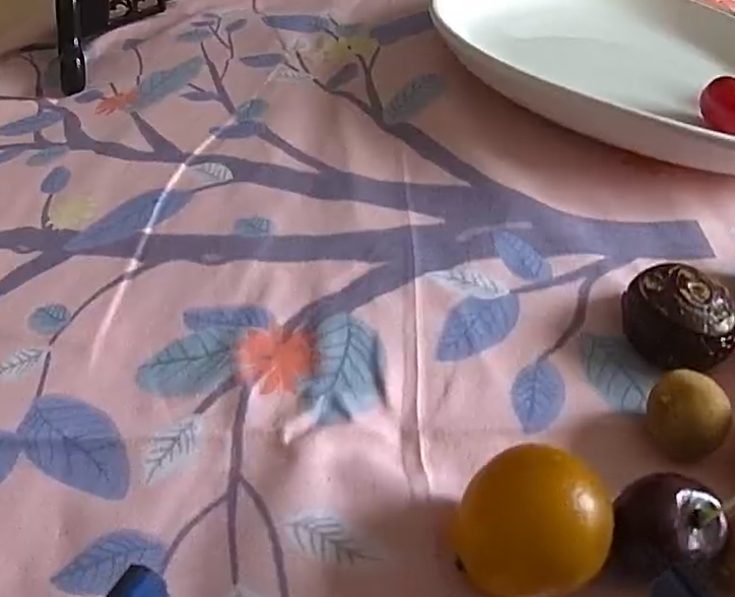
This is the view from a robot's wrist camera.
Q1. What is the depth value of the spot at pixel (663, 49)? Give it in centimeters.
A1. 36.7 centimeters

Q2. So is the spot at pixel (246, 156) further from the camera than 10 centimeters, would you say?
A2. yes

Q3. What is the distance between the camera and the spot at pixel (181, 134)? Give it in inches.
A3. 11.6 inches

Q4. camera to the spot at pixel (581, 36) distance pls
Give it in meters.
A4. 0.364 meters

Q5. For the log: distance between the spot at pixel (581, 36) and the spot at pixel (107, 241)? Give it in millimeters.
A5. 309 millimeters

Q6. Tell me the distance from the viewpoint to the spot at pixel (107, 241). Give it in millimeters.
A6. 238 millimeters

